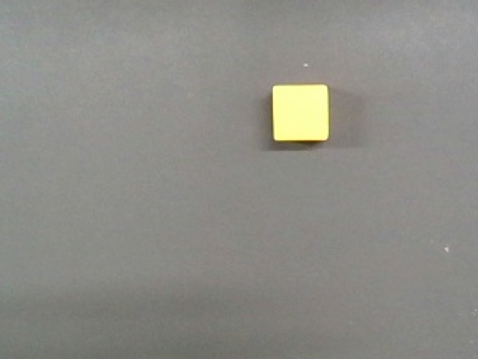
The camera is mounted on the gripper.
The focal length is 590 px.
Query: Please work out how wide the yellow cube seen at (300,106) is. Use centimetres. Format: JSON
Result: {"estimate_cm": 5.0}
